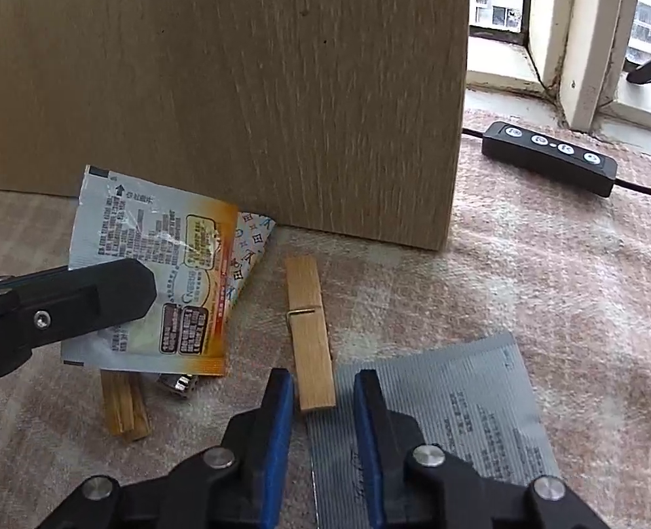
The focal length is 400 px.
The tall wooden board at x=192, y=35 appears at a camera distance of 12.3 cm.
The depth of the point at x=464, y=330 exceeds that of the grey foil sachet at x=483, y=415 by 2.0 cm.
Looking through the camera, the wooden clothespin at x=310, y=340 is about 13.0 cm away.
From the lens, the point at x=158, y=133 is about 16.0 cm away.
